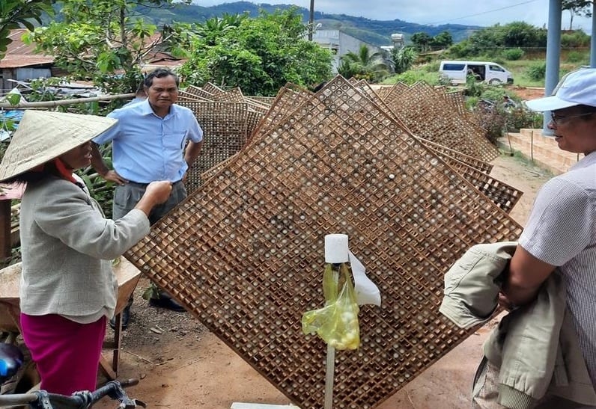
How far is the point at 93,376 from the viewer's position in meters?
2.40

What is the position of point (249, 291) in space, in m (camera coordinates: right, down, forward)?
(-0.22, 0.40, 2.59)

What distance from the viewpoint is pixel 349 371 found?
2617 mm

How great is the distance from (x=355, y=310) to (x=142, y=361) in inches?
85.1

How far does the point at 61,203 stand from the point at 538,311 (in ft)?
5.46

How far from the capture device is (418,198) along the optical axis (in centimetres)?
247

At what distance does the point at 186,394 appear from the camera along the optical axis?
3441 millimetres

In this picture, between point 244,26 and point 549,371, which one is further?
point 244,26

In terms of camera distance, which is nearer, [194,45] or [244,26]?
[194,45]

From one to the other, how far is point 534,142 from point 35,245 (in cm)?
1313

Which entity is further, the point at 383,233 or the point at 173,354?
the point at 173,354

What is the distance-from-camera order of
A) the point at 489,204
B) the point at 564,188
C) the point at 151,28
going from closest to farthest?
1. the point at 564,188
2. the point at 489,204
3. the point at 151,28

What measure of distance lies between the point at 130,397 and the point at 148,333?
91 centimetres

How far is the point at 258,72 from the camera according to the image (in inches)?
486

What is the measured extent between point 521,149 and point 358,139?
1244 centimetres

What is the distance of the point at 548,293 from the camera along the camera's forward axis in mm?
1648

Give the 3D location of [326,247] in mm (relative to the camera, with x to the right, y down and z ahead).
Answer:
(110, 167, 2195)

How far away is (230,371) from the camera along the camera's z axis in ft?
12.1

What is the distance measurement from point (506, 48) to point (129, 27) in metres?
43.5

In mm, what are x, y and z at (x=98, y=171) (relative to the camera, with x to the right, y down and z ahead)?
(-1487, -246, 4191)

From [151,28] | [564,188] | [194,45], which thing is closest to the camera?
[564,188]

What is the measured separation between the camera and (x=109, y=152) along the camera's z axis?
600 centimetres

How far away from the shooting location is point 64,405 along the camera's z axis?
5.99 feet
